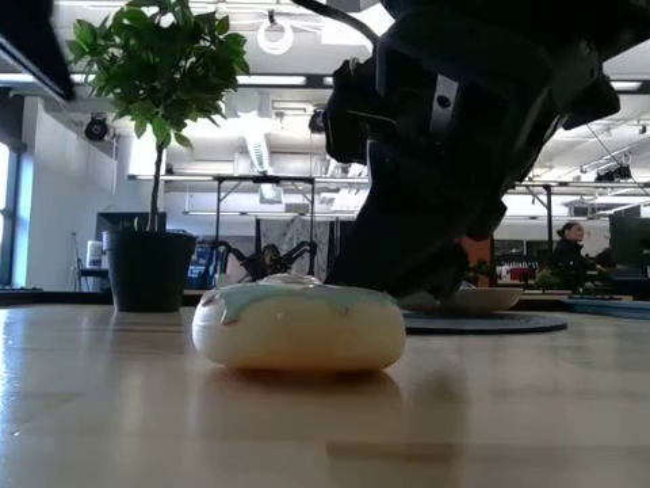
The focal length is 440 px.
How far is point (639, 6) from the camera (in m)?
0.241
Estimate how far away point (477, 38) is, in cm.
15.4
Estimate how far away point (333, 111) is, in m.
0.250
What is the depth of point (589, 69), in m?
0.240
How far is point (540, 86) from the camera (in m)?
0.147
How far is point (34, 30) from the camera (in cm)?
27.1
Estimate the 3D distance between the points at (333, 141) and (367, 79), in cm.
5.1
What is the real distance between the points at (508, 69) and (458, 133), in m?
0.052
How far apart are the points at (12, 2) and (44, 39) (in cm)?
2.5
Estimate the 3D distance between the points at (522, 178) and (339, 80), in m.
0.118
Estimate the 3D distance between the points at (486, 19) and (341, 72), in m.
0.079
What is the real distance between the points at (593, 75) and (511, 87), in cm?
15.0
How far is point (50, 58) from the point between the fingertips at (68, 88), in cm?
2.5
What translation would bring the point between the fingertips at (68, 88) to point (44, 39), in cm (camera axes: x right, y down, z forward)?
-0.1, -2.1, -2.8
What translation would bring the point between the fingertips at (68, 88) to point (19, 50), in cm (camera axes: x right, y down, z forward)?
-1.3, -1.2, -3.2
